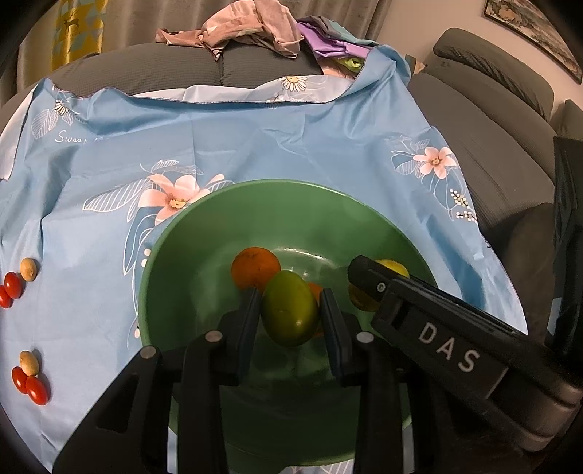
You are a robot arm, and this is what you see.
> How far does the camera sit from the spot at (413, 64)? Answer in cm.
I'd estimate 61.2 cm.
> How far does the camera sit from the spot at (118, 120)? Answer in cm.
I'd estimate 31.1 cm.
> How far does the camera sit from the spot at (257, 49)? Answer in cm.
I'd estimate 39.9 cm.
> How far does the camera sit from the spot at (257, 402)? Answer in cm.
I'd estimate 12.8 cm.
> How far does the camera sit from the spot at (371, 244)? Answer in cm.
I'd estimate 19.9 cm.
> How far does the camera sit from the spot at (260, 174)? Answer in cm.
I'd estimate 31.1 cm.
